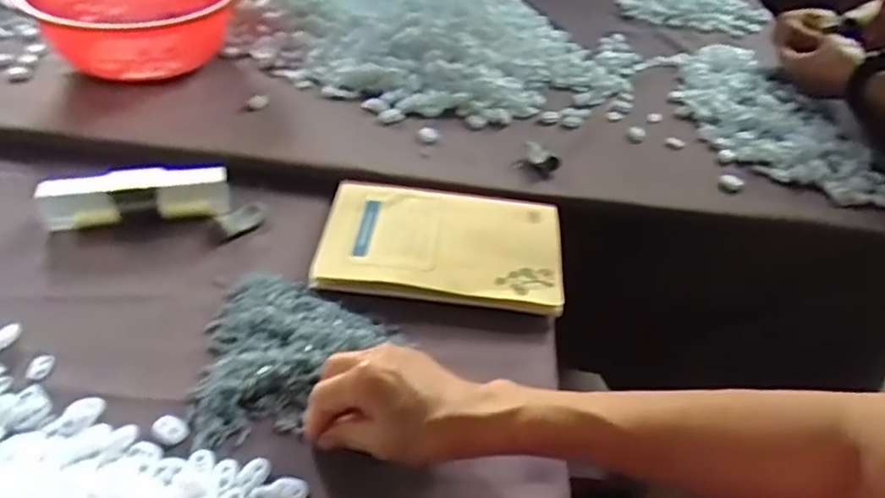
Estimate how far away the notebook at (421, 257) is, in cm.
57.6
